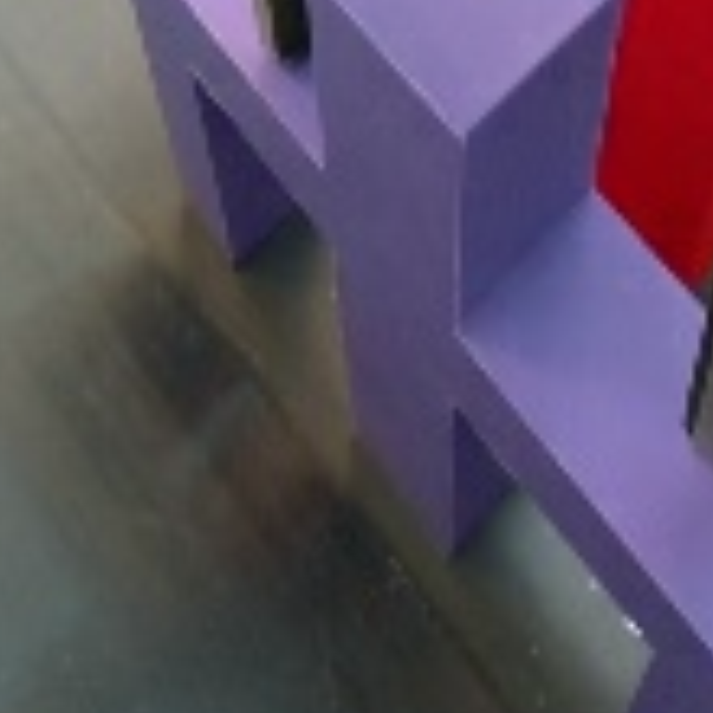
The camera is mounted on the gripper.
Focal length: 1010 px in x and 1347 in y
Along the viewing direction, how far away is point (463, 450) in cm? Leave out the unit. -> 17.7
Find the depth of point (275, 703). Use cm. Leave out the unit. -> 15.5
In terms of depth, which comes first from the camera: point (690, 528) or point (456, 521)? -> point (690, 528)
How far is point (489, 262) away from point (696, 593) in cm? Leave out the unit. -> 4.5
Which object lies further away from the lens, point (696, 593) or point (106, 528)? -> point (106, 528)
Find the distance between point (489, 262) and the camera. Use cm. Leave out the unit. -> 14.4
